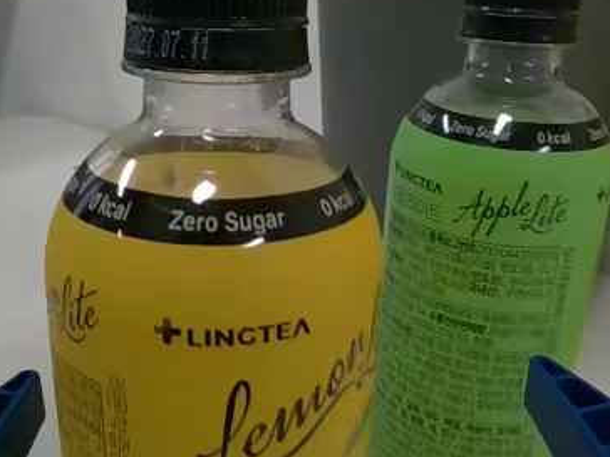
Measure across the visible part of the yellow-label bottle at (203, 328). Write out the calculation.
Actual span ≈ 5.7 cm
Endpoints: (49, 328), (374, 328)
Span in pixels = 374 - 49 = 325 px
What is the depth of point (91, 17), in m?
0.714
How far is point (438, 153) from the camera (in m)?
0.174
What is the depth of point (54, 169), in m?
0.650
